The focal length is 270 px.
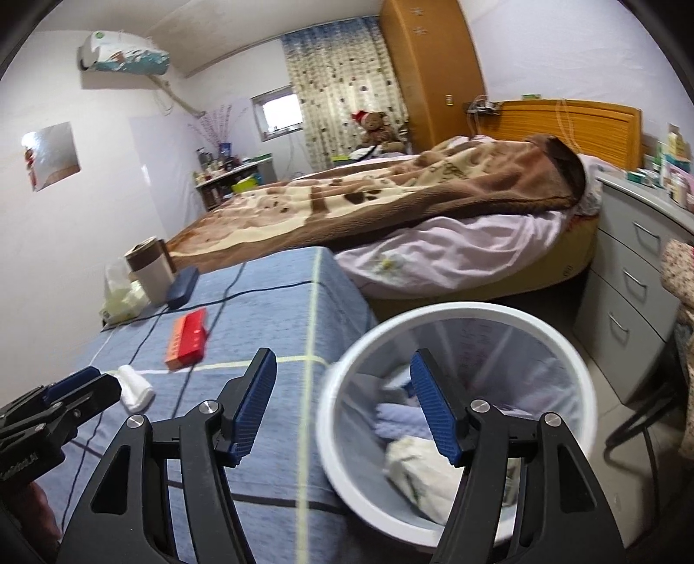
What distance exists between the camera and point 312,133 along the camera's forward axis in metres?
2.321

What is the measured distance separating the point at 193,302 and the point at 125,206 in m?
1.618

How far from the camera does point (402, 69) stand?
169.4 centimetres

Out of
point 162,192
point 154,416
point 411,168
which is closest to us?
point 154,416

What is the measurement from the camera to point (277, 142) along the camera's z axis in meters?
2.434

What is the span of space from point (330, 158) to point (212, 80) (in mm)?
1657

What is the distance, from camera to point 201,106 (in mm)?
2114

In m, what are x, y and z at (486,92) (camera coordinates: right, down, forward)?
(1.128, -1.497, 1.407)

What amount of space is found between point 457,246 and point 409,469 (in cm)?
48.8

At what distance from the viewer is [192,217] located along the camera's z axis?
2.148 metres

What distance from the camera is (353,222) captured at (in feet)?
1.962

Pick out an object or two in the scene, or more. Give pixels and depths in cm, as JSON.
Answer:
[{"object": "tissue roll", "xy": [135, 393], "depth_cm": 24.1}, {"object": "white trash bin", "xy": [499, 362], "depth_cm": 25.8}, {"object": "red box", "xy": [188, 339], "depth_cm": 31.9}]

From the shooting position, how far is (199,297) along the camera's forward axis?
0.448 meters

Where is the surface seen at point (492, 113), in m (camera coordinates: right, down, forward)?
(1.010, -1.156, 1.280)

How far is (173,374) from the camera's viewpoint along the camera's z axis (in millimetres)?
285

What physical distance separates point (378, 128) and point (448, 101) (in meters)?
0.854

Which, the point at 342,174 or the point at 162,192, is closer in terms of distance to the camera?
the point at 342,174

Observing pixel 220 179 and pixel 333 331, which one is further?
pixel 220 179
